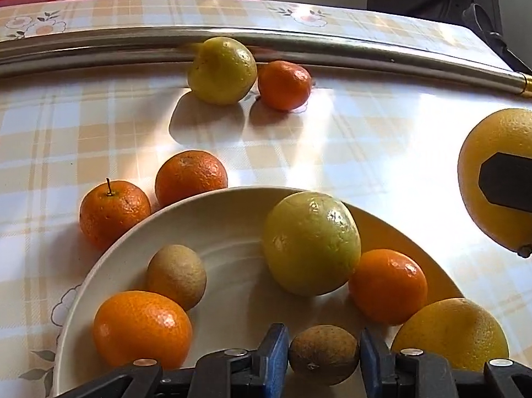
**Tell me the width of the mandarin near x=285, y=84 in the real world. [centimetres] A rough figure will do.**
4

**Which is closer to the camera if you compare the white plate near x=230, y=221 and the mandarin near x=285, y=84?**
white plate

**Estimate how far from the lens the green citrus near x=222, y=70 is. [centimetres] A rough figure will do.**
24

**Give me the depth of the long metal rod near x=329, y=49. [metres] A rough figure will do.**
0.32

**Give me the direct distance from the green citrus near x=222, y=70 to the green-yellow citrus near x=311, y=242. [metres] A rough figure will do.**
0.14

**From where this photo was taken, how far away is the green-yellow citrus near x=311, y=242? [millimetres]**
176

